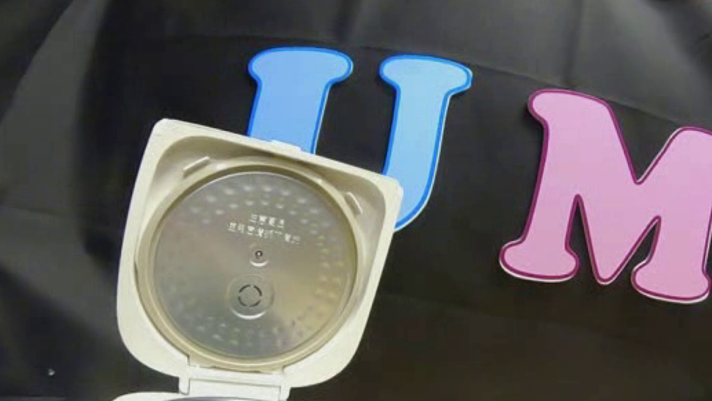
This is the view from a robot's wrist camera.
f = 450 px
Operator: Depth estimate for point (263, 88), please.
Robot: 637 millimetres.
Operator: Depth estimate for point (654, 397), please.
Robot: 516 millimetres.
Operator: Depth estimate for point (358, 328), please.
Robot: 397 millimetres.
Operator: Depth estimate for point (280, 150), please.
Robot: 354 millimetres.
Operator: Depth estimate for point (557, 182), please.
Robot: 553 millimetres.
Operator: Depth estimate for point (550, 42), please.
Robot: 583 millimetres.
